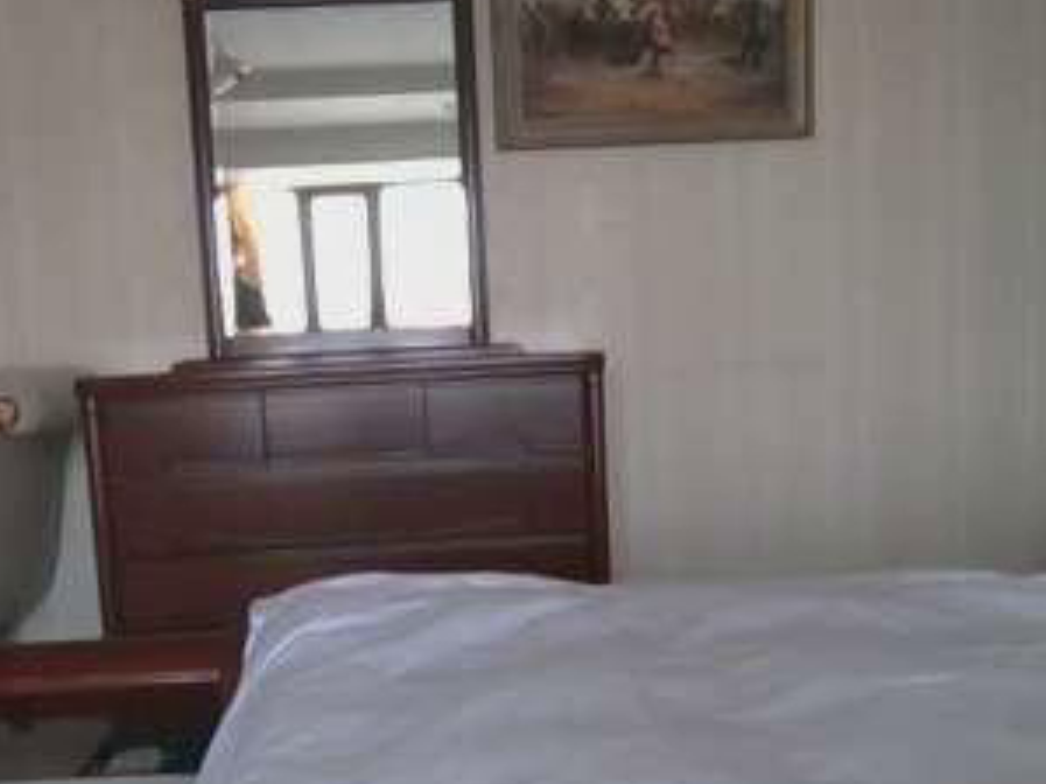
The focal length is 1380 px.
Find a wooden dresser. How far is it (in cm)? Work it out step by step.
Position in the image: (246, 477)
Opposite edges: (95, 508), (602, 452)
Size in pixels = sqrt((602 - 95)^2 + (508 - 452)^2) = 510 px
Physical size ≈ 111.2 cm
Depth = focal length * physical size / size in pixels = 1380 * 111.2 / 510 = 300.9 cm
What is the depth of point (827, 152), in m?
3.418
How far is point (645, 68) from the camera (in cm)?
334.8
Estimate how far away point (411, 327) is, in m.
3.396
